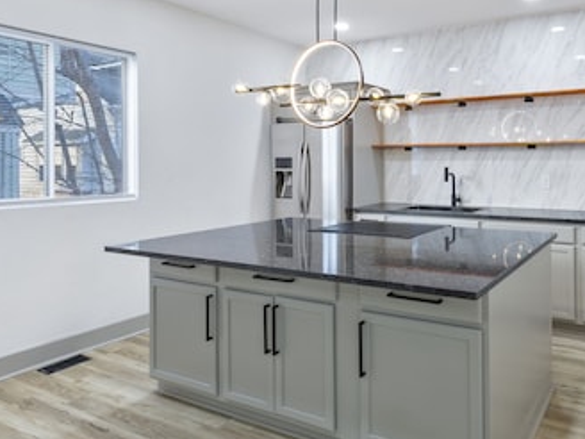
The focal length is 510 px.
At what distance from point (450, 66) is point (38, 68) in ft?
11.4

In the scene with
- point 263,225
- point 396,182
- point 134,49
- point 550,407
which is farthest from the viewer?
point 396,182

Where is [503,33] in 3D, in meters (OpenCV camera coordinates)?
(1.99, -1.76, 4.37)

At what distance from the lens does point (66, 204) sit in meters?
3.93

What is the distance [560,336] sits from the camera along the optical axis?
3787 mm

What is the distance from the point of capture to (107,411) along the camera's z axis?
309cm

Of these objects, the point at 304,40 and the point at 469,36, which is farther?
the point at 304,40

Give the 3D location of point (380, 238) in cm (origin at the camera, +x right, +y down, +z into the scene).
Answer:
(52, 10, 292)

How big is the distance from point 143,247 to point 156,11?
94.5 inches

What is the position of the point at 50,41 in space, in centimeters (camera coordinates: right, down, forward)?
(-167, -128, 381)

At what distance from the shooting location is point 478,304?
6.21ft

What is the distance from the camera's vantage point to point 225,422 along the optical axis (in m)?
2.87

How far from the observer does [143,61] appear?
168 inches

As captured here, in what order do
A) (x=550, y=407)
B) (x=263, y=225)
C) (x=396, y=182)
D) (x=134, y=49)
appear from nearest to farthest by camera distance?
(x=550, y=407) → (x=263, y=225) → (x=134, y=49) → (x=396, y=182)

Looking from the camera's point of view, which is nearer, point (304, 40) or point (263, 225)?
point (263, 225)

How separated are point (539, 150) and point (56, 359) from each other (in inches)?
163

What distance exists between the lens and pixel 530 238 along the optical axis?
8.87 feet

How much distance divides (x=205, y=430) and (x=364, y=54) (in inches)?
159

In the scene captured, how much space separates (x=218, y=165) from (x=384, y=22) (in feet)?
6.84

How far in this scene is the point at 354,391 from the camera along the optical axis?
2332mm

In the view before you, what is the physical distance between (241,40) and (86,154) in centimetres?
187

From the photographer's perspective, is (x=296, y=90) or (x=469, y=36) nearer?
(x=296, y=90)

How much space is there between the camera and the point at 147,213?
440cm
